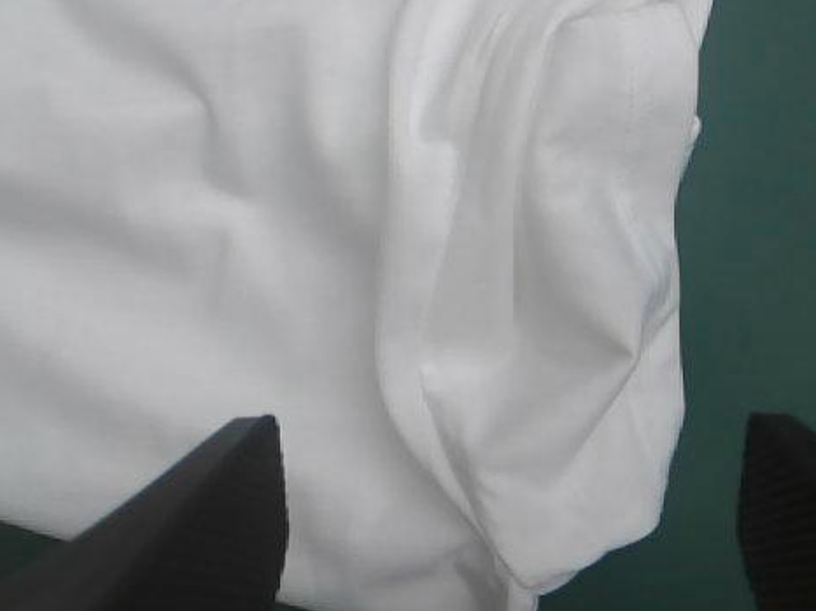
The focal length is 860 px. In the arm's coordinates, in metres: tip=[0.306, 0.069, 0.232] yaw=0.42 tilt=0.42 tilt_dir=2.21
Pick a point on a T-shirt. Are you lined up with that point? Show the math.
T-shirt: pixel (317, 149)
Spot straight below the gripper: (545, 374)
Error right in the image ≈ -0.073 m
Error up in the image ≈ 0.070 m
Image right, in the arm's axes = (cos(yaw), sin(yaw)) = (cos(0.42), sin(0.42)) = (0.913, 0.408)
Image up, in the arm's axes = (-sin(yaw), cos(yaw)) = (-0.408, 0.913)
Move = error right * image right + error up * image up = -0.073 * (0.913, 0.408) + 0.070 * (-0.408, 0.913) = (-0.095, 0.034) m
Goal = tip + move = (0.306, 0.069) + (-0.095, 0.034) = (0.211, 0.103) m
Distance to move = sqrt((-0.095)^2 + 0.034^2) = 0.101 m
Lined up (within 0.02 m)? 0.101 >= 0.02, so no
